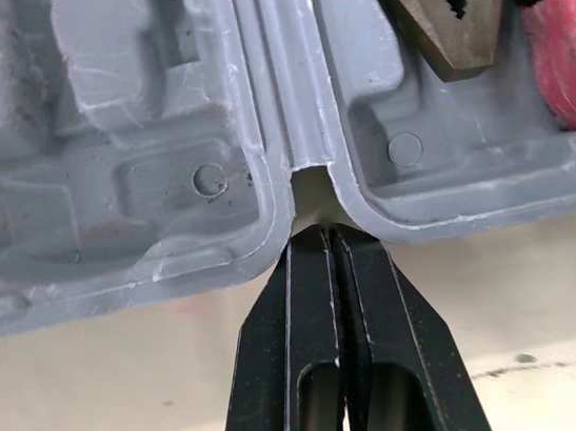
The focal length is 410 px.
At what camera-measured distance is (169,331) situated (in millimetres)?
105

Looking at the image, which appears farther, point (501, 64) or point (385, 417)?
point (501, 64)

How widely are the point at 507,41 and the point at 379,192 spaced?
48mm

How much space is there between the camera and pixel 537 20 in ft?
0.292

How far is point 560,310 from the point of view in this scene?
4.09 inches

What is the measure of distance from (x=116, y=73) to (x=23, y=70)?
22mm

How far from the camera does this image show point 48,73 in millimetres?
94

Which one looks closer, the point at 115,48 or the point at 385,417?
the point at 385,417

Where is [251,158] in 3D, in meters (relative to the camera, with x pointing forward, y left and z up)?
(0.082, 0.007, 0.011)

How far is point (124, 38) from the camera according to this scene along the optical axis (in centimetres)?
9.0

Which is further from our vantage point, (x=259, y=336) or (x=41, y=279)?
(x=41, y=279)

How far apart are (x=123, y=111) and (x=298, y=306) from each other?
0.059 meters

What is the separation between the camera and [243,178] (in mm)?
96

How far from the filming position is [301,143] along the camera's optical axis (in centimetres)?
8.4

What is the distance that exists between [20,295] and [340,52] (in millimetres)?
83

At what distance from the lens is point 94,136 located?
98 millimetres

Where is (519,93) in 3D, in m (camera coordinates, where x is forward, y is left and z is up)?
(0.094, -0.053, 0.028)

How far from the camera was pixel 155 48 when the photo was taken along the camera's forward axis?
92 mm

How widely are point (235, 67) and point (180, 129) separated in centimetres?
2.3

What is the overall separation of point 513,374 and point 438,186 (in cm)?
5.5

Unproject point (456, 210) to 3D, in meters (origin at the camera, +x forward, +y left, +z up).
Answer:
(0.085, -0.035, 0.001)
